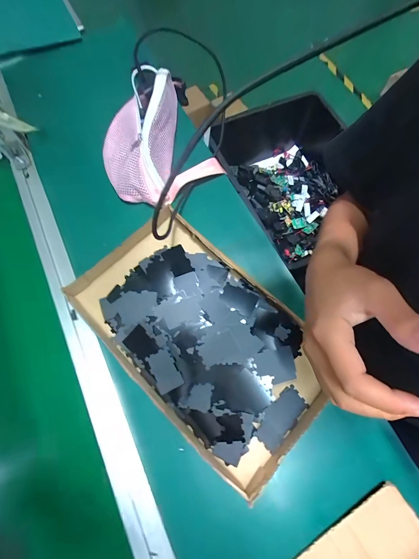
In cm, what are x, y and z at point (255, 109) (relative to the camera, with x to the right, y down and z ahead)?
(14.1, -51.9, 80.7)

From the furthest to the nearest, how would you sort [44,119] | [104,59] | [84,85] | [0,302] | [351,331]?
[44,119]
[84,85]
[104,59]
[0,302]
[351,331]

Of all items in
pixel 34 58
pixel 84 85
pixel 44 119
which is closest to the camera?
pixel 34 58

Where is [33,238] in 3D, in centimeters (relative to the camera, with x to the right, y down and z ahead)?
(-31.2, -7.3, 46.6)

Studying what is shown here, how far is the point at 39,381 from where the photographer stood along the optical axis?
0.477 meters

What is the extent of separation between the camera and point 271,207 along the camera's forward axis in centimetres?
91.2

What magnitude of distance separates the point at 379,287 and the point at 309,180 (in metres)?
0.865

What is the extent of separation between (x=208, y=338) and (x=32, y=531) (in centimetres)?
29.5

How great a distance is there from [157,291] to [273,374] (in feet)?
0.641

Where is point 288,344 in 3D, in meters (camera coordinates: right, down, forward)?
(0.105, 0.087, 0.349)

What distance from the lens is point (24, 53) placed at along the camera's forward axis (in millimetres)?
486

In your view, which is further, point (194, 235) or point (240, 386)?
point (194, 235)

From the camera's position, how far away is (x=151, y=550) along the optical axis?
0.304 metres

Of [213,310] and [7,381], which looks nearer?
[213,310]

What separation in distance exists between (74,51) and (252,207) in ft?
1.965

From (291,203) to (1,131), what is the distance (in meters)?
0.802

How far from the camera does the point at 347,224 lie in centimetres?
36.5

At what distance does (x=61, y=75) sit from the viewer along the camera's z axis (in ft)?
1.979

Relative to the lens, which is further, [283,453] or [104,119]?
[104,119]

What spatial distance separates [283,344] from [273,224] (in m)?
0.616

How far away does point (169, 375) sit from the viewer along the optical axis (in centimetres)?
34.5

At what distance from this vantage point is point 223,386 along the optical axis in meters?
0.340

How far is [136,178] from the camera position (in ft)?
1.385
